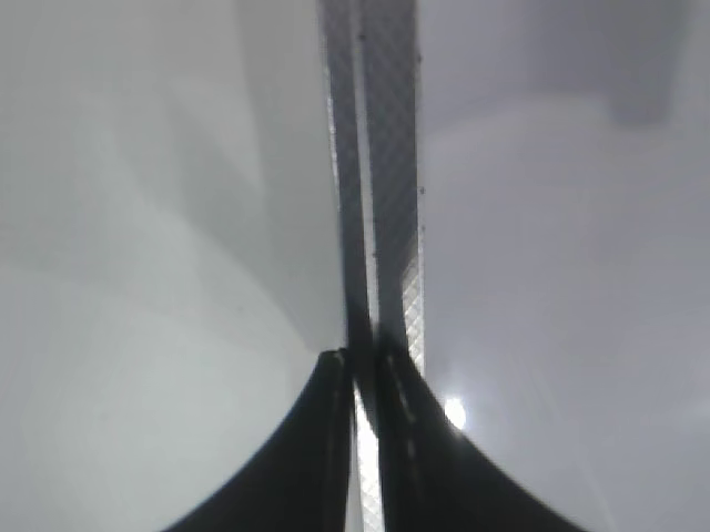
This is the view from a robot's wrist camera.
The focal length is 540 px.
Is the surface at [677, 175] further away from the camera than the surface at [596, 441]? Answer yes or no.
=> No.
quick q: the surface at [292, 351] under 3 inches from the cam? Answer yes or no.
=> No.
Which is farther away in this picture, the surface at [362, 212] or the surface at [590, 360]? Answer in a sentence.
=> Of the surface at [362, 212] and the surface at [590, 360], the one farther from the camera is the surface at [590, 360].
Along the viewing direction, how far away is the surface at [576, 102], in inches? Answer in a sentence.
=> The surface at [576, 102] appears at a camera distance of 4.8 inches.
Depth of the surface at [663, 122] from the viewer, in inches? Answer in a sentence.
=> From where the picture was taken, the surface at [663, 122] is about 4.8 inches away.
